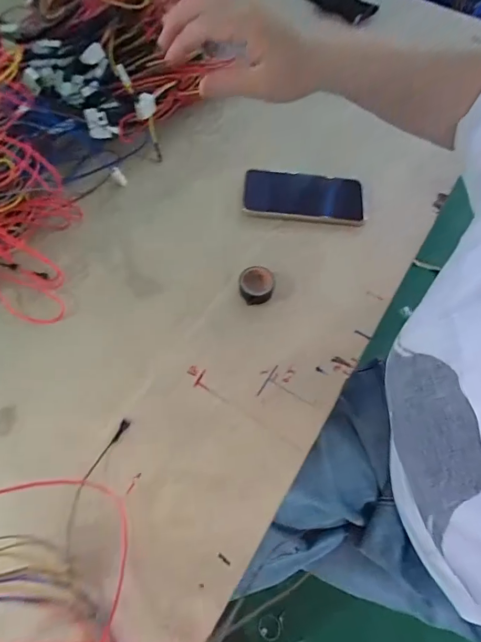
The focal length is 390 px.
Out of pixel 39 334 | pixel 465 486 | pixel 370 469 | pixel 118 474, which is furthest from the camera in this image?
pixel 370 469

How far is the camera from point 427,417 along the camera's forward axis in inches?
11.26

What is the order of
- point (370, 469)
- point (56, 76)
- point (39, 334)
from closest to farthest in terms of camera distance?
point (39, 334) < point (370, 469) < point (56, 76)

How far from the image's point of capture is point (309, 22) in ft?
2.79

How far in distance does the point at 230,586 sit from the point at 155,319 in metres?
0.26

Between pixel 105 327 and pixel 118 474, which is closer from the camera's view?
pixel 118 474

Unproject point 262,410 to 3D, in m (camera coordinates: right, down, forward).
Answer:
(0.022, 0.090, 0.397)

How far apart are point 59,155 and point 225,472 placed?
0.47 m

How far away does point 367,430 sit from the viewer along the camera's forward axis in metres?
0.48

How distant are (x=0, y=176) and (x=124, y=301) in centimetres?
19.7

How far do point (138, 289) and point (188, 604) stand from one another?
310 millimetres

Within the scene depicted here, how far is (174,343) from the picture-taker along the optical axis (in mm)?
425

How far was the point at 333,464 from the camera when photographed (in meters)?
0.47

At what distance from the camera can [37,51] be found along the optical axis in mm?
532

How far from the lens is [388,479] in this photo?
467mm

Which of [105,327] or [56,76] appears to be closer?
[105,327]

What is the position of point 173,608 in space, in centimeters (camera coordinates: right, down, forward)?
(-5.4, 23.1, 31.6)

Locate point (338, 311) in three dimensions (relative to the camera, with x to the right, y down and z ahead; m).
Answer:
(0.115, -0.011, 0.461)

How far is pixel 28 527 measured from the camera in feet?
1.06

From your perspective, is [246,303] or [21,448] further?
[246,303]

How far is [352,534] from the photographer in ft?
1.54

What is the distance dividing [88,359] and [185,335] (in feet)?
0.34

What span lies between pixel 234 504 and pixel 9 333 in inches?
11.72
